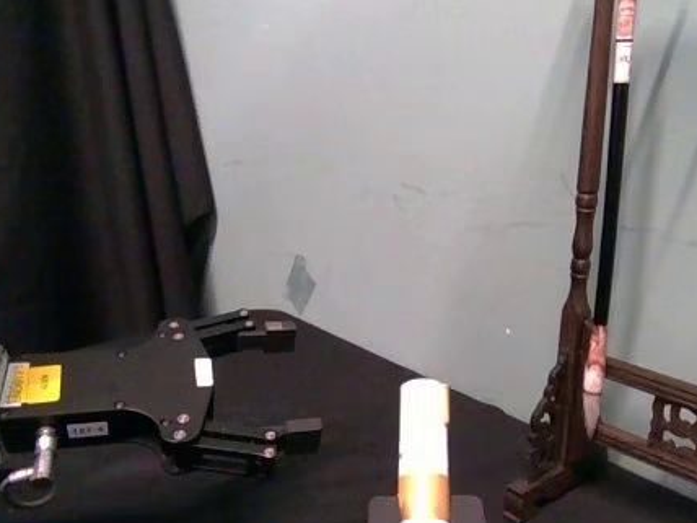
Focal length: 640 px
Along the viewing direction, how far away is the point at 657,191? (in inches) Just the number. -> 15.7
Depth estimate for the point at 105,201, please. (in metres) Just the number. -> 0.881
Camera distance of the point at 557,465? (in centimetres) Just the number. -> 41.0
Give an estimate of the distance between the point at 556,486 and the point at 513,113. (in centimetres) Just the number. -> 27.4
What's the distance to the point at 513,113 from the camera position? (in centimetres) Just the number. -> 48.8
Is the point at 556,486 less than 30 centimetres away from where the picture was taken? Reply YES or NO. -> NO.
